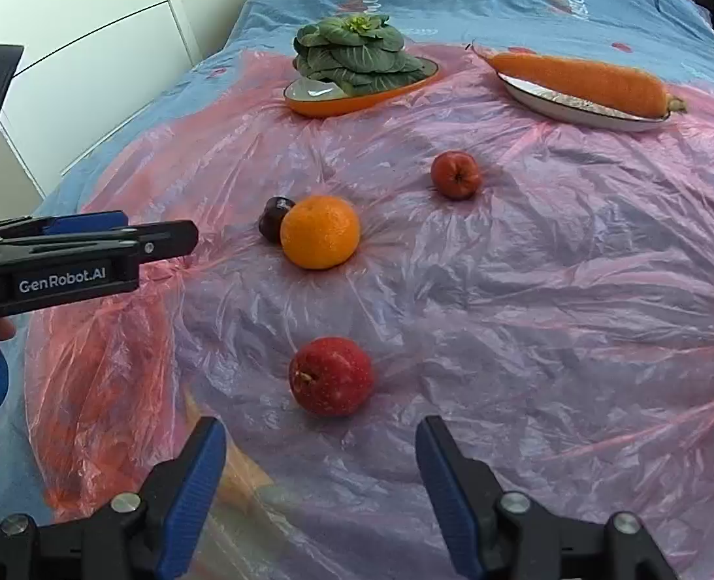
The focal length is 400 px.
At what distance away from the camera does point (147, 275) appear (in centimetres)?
23.1

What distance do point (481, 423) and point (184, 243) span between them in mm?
163

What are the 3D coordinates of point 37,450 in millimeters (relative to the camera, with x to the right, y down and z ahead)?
(-182, 89, 162)

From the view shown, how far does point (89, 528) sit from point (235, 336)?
146 mm

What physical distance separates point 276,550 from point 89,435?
0.385 ft

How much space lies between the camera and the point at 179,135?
0.403m

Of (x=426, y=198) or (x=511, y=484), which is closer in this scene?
(x=511, y=484)

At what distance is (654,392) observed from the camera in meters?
0.134

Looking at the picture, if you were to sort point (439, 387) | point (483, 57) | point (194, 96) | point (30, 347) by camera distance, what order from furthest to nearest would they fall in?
1. point (194, 96)
2. point (483, 57)
3. point (30, 347)
4. point (439, 387)

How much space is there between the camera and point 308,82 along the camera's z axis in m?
0.393

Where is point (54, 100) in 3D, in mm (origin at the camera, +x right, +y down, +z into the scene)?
(-735, -498, 711)

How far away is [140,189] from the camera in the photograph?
33.0 cm

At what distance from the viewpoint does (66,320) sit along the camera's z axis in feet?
0.730

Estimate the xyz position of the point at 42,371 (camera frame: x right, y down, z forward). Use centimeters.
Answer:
(-19.9, 4.9, 19.5)

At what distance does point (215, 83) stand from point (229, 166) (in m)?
0.394

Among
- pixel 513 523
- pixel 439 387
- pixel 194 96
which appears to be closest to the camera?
pixel 513 523

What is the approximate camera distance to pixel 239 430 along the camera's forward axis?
0.165 m

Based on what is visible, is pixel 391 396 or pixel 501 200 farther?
pixel 501 200

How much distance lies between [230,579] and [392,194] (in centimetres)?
23.0

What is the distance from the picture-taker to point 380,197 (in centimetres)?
25.6

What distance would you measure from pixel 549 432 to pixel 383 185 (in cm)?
18.7

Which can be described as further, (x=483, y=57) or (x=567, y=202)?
(x=483, y=57)

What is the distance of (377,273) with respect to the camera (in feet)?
0.698
